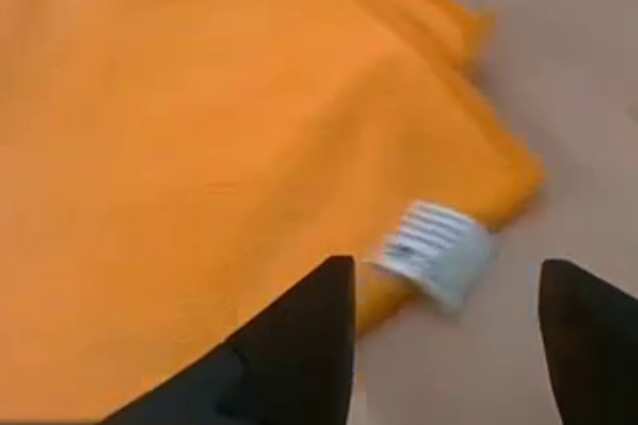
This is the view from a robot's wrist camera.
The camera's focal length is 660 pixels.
I'm curious how wide the small white tag @ column 435, row 250 is. I need it in m. Number only.
0.023
